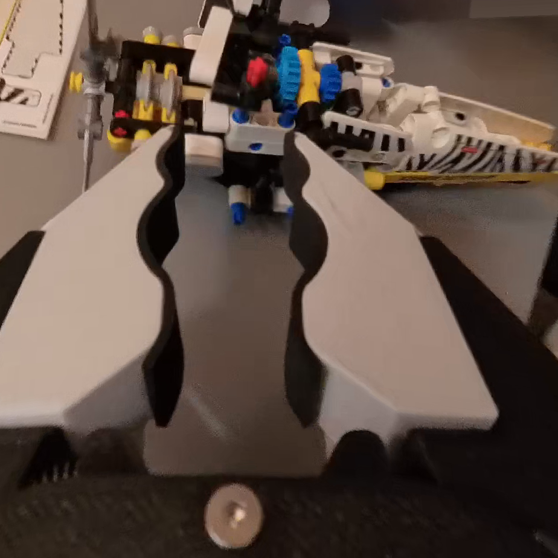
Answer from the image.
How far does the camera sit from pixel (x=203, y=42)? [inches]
6.0
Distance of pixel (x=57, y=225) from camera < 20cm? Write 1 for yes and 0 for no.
1
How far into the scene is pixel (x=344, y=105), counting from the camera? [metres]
0.167
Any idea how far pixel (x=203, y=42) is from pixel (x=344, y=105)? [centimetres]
5.4
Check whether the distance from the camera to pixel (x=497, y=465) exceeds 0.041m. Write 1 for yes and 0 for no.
1
